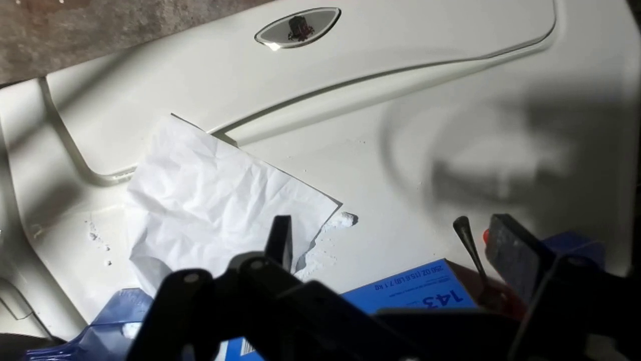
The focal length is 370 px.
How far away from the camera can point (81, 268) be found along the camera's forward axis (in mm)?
410

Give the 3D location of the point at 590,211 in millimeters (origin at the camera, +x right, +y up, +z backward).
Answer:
(330, -36, -453)

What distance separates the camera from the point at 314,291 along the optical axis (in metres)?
0.095

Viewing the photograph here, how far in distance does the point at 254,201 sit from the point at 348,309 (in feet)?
1.063

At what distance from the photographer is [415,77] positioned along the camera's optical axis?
38.7 cm

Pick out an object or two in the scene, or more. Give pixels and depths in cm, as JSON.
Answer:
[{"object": "towel", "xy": [216, 200], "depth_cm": 39.7}, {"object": "white machine", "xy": [380, 185], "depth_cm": 41.2}]

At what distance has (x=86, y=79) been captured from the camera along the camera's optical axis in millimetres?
403

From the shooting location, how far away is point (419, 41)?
0.385m

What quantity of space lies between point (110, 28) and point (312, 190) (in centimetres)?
117.6

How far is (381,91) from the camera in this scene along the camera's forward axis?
0.387 m

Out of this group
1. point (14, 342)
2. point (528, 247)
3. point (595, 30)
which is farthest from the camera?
point (14, 342)

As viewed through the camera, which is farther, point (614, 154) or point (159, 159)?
point (614, 154)

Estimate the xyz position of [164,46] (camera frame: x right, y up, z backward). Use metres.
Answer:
(-0.173, 0.147, -0.400)

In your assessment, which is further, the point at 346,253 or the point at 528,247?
the point at 346,253

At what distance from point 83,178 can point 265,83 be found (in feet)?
0.716

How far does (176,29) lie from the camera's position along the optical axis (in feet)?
4.003

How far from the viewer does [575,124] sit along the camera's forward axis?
1.350 feet

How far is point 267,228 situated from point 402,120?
0.191 metres
